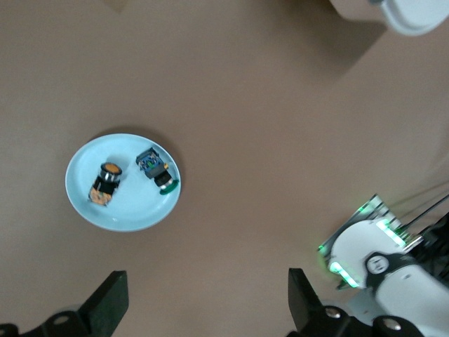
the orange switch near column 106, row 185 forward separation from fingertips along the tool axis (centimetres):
28.5
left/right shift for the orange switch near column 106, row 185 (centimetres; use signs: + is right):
-18.9
